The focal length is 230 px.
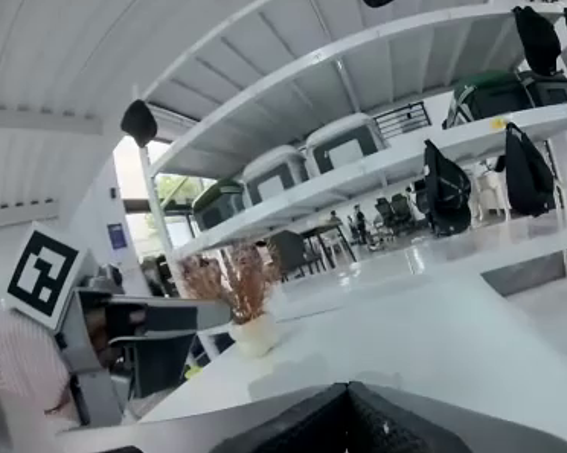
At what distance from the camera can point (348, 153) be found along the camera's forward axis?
0.844m

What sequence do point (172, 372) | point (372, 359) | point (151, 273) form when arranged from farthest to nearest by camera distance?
point (151, 273), point (372, 359), point (172, 372)

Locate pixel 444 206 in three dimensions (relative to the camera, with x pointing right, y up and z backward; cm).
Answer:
(43.1, 7.2, -53.6)

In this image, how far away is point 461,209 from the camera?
532mm

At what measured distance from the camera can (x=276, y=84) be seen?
807mm

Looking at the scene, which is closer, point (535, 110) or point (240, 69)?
point (535, 110)

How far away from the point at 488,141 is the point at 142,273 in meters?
4.940

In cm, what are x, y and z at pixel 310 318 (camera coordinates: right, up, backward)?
(6.6, -24.5, -58.6)

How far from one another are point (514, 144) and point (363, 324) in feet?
2.136

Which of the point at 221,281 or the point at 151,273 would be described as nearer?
the point at 221,281

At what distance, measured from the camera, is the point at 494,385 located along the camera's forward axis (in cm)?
12.4

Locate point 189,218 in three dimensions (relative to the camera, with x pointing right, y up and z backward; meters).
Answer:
(-2.410, 0.237, -6.070)

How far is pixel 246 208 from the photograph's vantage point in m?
1.092

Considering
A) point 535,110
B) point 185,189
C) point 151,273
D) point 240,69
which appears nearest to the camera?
point 535,110

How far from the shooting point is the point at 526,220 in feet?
2.457

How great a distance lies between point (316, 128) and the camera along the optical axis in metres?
1.309

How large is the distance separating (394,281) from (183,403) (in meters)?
0.651

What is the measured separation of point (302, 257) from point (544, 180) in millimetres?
1991

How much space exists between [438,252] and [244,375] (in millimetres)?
849

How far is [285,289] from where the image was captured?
125.7 cm

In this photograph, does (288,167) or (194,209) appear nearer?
(288,167)

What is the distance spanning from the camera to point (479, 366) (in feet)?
0.520

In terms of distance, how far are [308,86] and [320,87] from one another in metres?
0.063
